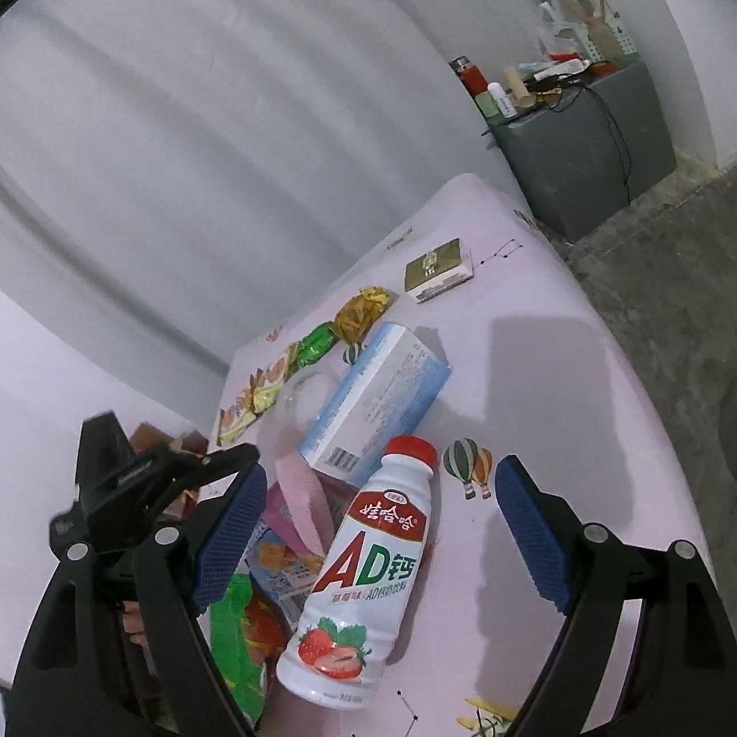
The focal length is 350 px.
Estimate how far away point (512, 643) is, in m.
0.16
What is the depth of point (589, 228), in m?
0.83
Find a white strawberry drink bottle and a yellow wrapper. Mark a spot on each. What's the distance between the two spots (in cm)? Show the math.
White strawberry drink bottle: at (333, 661), depth ≈ 14.8 cm
Yellow wrapper: at (355, 318), depth ≈ 41.1 cm
Gap in the image plane ≈ 22.9 cm
Depth gap = 41.1 - 14.8 = 26.3 cm
Distance = √(gap in the image plane² + depth gap²) = √(22.9² + 26.3²) = 34.9 cm
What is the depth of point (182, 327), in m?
1.04
